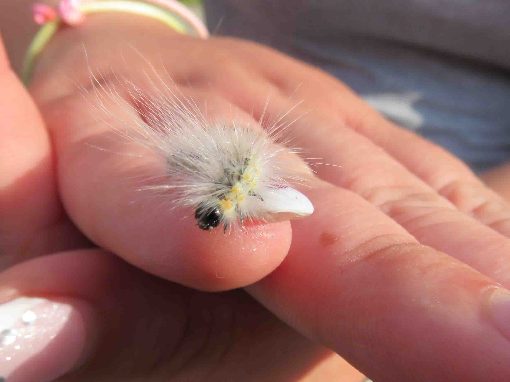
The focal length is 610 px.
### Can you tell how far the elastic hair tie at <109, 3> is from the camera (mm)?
198

